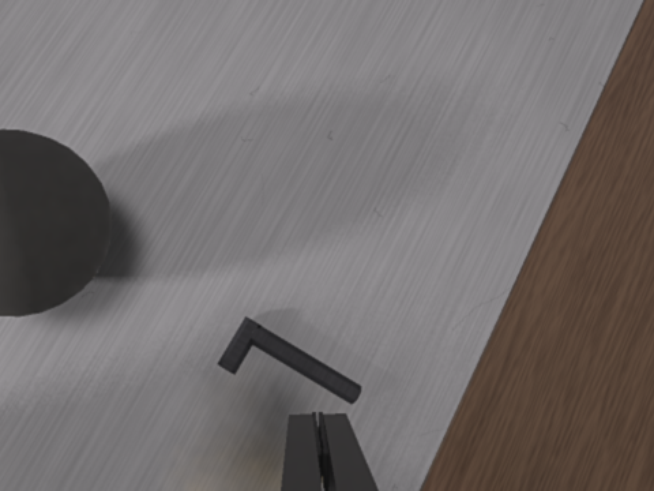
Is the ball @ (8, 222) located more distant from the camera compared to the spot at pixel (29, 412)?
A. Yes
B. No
B
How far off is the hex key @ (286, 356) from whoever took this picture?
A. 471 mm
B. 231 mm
B
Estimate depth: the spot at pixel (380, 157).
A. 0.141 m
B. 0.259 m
B
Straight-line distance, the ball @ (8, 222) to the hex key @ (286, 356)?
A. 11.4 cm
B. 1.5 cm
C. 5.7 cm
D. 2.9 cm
A
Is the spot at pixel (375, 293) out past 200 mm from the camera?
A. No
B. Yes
B
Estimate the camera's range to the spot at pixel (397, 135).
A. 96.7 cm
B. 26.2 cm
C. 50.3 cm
B
